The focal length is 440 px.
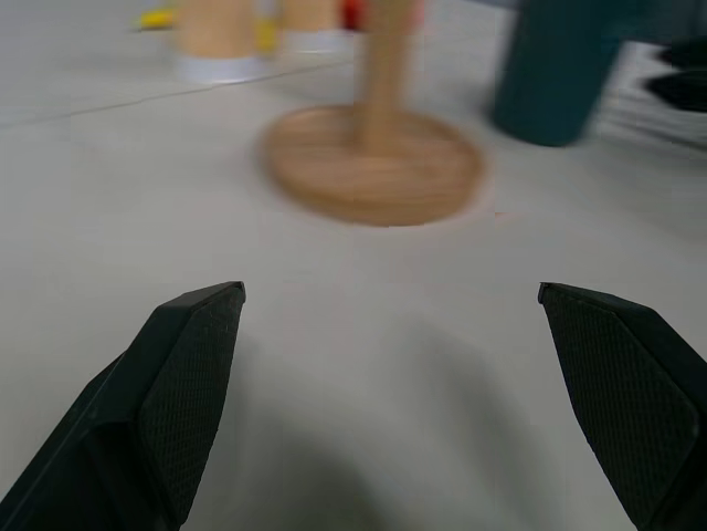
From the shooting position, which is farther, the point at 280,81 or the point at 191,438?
the point at 280,81

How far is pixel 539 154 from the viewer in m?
0.29

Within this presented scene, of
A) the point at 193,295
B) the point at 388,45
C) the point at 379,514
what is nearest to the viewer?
the point at 193,295

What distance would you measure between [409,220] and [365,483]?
12.7 centimetres

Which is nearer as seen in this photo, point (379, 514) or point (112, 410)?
point (112, 410)

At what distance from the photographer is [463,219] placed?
0.730 ft

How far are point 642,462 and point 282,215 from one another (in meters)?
0.17

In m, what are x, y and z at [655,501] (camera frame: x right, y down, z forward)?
(0.044, 0.034, 0.062)

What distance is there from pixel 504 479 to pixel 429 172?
0.17m

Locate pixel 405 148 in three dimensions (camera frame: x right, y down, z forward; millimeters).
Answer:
(31, -69, 255)

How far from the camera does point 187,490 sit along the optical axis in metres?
0.07

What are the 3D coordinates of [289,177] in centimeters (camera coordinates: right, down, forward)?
(-3.2, -4.5, 21.8)

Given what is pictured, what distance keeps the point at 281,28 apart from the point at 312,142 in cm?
22.9

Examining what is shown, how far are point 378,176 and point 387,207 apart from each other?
28mm

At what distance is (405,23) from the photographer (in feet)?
0.65

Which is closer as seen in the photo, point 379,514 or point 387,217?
point 379,514

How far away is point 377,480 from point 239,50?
12.35 inches

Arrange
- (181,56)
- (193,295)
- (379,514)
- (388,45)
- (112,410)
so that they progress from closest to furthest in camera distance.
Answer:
1. (112,410)
2. (193,295)
3. (379,514)
4. (388,45)
5. (181,56)

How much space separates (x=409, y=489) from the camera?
0.11 metres

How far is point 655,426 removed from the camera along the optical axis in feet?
0.21

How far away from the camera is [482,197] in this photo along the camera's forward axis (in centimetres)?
24.1

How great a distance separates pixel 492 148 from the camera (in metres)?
0.29

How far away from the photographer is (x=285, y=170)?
223 mm
